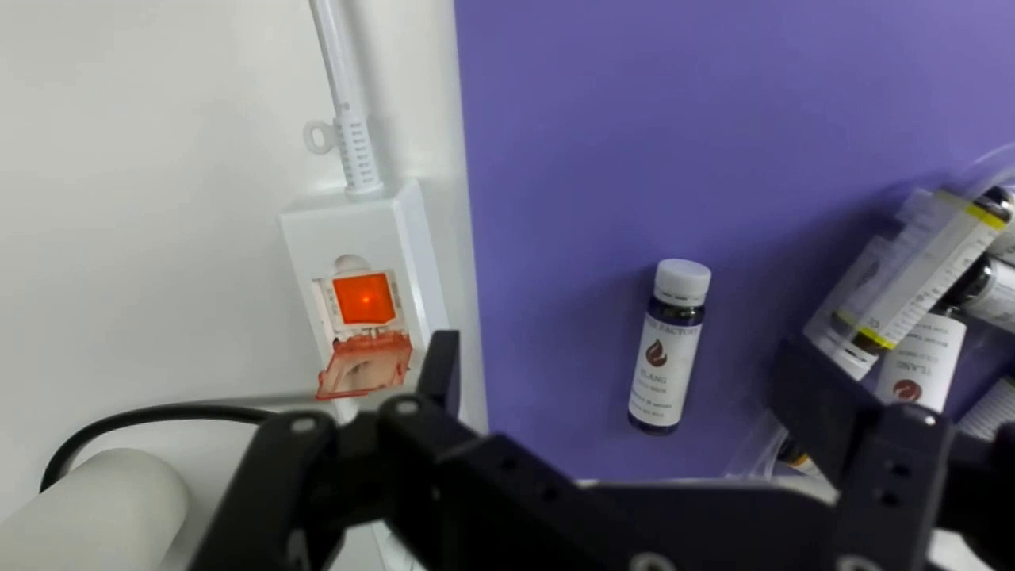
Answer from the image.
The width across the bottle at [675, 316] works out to 2.3 cm.
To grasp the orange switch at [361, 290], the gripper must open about 2.2 cm.
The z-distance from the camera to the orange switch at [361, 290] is 22.9 cm.
